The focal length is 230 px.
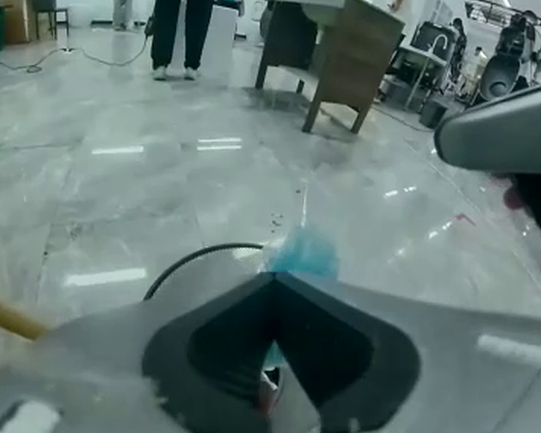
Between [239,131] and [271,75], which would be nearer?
[239,131]

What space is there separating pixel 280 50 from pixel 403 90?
7.012 ft

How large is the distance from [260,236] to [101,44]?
9.633 ft

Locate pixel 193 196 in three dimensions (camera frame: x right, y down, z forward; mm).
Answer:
(-233, -54, 678)

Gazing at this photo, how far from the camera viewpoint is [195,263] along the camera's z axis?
543 millimetres

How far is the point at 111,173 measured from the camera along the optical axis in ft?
2.11

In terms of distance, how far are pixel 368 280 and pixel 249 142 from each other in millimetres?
721

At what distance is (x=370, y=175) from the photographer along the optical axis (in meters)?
1.03

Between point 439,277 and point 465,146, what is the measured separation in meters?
0.81

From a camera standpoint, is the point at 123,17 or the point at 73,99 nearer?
the point at 73,99

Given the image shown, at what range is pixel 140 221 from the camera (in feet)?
1.87

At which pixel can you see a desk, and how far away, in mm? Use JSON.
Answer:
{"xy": [345, 50], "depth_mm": 882}

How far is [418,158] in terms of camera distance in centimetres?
139.1

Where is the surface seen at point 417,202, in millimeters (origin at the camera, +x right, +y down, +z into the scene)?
(681, -37, 974)

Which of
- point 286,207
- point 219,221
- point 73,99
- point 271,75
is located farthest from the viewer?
point 271,75

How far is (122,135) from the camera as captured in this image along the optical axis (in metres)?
0.79

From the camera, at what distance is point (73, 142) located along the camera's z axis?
0.68 metres

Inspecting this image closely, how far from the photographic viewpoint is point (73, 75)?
107.1cm
